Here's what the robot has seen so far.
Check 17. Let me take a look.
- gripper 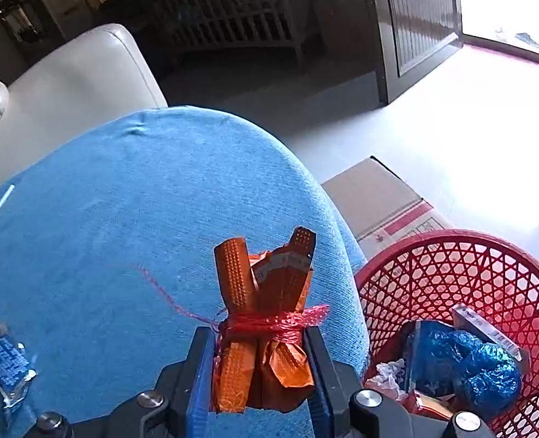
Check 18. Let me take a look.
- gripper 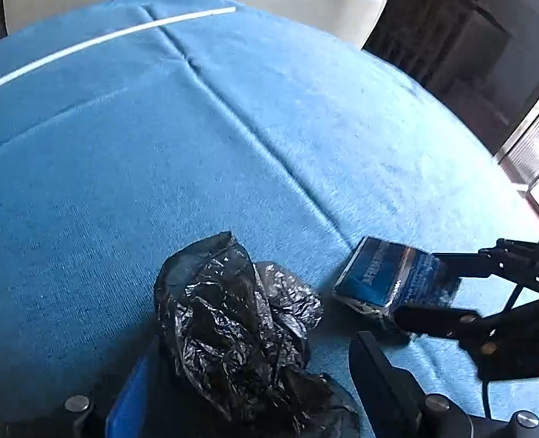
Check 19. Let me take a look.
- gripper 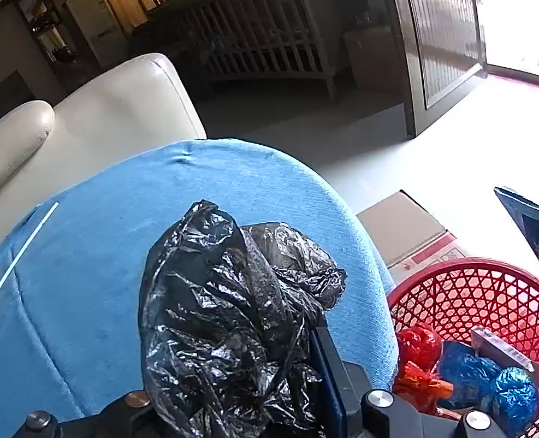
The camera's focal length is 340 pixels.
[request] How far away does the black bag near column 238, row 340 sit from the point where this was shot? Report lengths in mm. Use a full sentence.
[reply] The z-distance from the camera to the black bag near column 238, row 340 is 88 mm.
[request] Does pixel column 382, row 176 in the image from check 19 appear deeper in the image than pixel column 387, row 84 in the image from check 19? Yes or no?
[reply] no
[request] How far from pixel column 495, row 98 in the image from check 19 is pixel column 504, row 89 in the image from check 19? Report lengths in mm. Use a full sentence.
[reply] Measured point to point, pixel column 504, row 89 in the image from check 19 and pixel column 495, row 98 in the image from check 19 are 179 mm apart.
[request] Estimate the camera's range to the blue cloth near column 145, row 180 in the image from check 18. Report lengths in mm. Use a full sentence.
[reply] The camera's distance to the blue cloth near column 145, row 180 in the image from check 18 comes out to 214 mm.
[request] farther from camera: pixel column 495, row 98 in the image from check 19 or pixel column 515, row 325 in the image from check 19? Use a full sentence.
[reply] Depth comparison of pixel column 495, row 98 in the image from check 19 and pixel column 515, row 325 in the image from check 19: the farther is pixel column 495, row 98 in the image from check 19.
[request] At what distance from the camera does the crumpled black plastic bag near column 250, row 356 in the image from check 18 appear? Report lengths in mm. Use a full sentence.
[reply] Seen from the camera, the crumpled black plastic bag near column 250, row 356 in the image from check 18 lies at a depth of 111 mm.
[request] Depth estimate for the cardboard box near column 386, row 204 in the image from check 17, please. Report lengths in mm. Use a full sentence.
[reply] The camera is separated from the cardboard box near column 386, row 204 in the image from check 17 by 512 mm.
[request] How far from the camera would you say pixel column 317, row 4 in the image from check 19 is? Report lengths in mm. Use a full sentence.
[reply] Pixel column 317, row 4 in the image from check 19 sits 1586 mm from the camera.
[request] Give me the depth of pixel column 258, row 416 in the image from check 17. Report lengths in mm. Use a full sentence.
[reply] In camera coordinates, pixel column 258, row 416 in the image from check 17 has a depth of 193 mm.
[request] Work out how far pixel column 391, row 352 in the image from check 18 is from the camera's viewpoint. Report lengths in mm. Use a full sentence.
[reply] The camera is separated from pixel column 391, row 352 in the image from check 18 by 190 mm.
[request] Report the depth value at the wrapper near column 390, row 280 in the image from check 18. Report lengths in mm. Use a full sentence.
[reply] In camera coordinates, the wrapper near column 390, row 280 in the image from check 18 has a depth of 194 mm.
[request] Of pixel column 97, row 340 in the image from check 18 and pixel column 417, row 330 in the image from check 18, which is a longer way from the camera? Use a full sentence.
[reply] Looking at pixel column 97, row 340 in the image from check 18 and pixel column 417, row 330 in the image from check 18, the one further back is pixel column 417, row 330 in the image from check 18.
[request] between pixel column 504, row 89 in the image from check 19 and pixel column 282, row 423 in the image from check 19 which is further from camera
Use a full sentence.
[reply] In terms of distance to the camera, between pixel column 504, row 89 in the image from check 19 and pixel column 282, row 423 in the image from check 19 the larger belongs to pixel column 504, row 89 in the image from check 19.
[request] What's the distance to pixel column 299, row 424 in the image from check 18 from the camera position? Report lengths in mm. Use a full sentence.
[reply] Pixel column 299, row 424 in the image from check 18 sits 99 mm from the camera.
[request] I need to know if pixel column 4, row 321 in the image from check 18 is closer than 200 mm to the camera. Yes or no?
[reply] yes
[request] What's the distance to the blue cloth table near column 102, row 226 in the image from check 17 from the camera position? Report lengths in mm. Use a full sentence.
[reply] The camera's distance to the blue cloth table near column 102, row 226 in the image from check 17 comes out to 378 mm.
